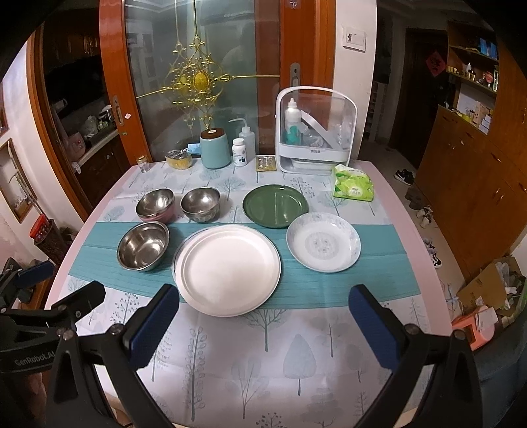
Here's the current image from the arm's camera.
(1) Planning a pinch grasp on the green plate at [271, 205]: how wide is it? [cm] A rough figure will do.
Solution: 18 cm
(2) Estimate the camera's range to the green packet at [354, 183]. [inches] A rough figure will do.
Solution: 22 in
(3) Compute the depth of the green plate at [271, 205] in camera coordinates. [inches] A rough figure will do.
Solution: 22 in
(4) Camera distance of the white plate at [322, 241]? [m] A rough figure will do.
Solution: 0.47 m
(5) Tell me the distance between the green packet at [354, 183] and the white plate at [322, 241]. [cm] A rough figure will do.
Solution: 23 cm
